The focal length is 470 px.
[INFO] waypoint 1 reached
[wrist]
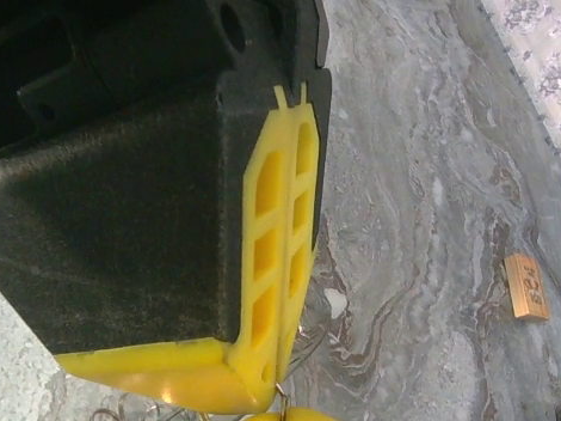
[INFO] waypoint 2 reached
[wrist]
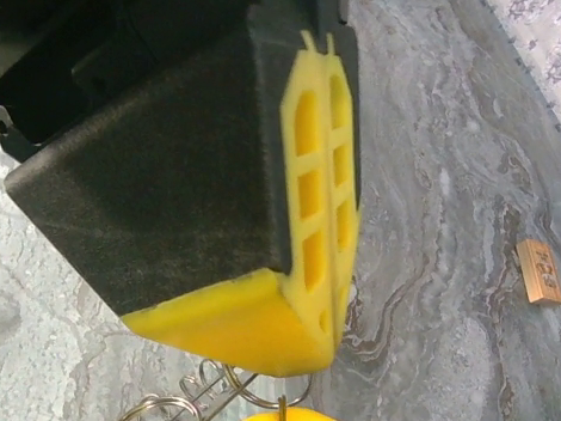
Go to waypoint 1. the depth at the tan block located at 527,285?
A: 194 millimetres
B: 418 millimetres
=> B
